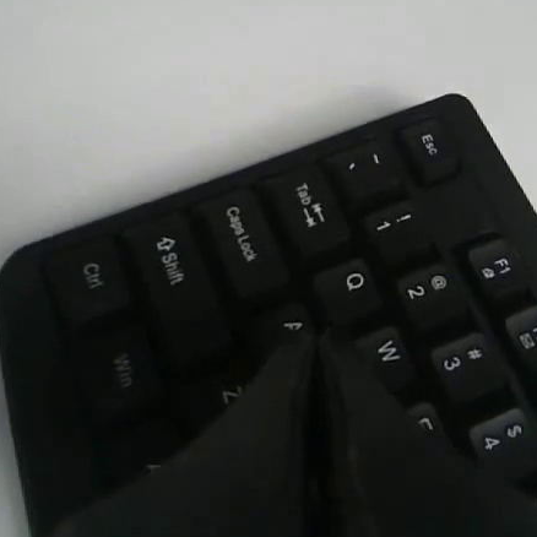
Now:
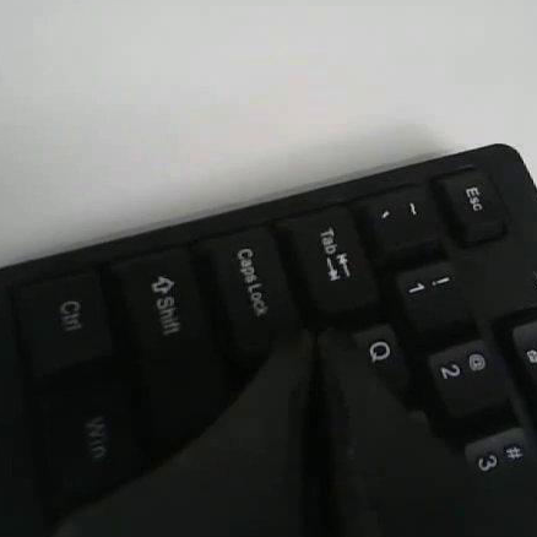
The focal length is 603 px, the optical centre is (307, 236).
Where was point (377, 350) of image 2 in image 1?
[352, 280]
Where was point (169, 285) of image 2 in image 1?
[171, 243]
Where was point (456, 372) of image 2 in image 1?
[421, 292]
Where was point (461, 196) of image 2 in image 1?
[418, 143]
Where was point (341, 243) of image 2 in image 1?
[315, 194]
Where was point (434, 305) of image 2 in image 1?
[399, 239]
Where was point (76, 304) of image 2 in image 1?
[96, 266]
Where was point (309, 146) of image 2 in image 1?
[285, 116]
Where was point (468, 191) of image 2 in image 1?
[424, 138]
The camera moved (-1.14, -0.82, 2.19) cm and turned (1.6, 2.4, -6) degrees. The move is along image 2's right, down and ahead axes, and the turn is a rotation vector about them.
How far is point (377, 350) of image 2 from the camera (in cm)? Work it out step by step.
In image 1: (352, 280)
Lens distortion: small
Without the rotation = (352, 280) rotated by (-1.6, -2.4, 6) degrees = (321, 300)
Disparity in x = 321 − 377 = -56 px
Pixels from centre = 321 − 307 = 14 px
Depth = (focal length × move right − pixels from centre × move ahead) / disparity = (603 × (-1.14) − 14 × 2.19) / (-56) = (-687.42 − 30.66) / (-56) = -718.08 / (-56) = 12.8 cm
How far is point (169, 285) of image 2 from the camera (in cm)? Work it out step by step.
In image 1: (171, 243)
Lens distortion: small
Without the rotation = (171, 243) rotated by (-1.6, -2.4, 6) degrees = (143, 244)
Disparity in y = 244 − 285 = -41 px
Pixels from centre = 244 − 236 = 8 px
Depth = (focal length × move down − pixels from centre × move ahead) / disparity = (603 × (-0.82) − 8 × 2.19) / (-41) = (-494.46 − 17.52) / (-41) = -511.98 / (-41) = 12.5 cm
